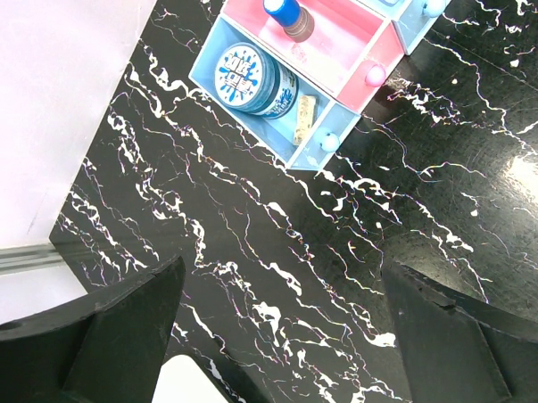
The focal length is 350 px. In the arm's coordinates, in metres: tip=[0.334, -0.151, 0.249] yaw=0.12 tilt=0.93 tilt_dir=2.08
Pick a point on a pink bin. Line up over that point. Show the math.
Pink bin: pixel (353, 40)
Where the gripper would land: (388, 231)
Error right in the picture ≈ -0.037 m
Error up in the picture ≈ 0.202 m
Picture right, in the arm's axes = (cos(yaw), sin(yaw)) = (cos(0.12), sin(0.12)) = (0.993, 0.120)
Picture up, in the arm's axes = (-sin(yaw), cos(yaw)) = (-0.120, 0.993)
Move = error right × picture right + error up × picture up = -0.037 × (0.993, 0.120) + 0.202 × (-0.120, 0.993) = (-0.061, 0.196) m
New position = tip + move = (0.334, -0.151) + (-0.061, 0.196) = (0.273, 0.045) m
Distance to move = √((-0.061)² + 0.196²) = 0.205 m
Already lined up (within 0.02 m)? 0.205 ≥ 0.02, so no
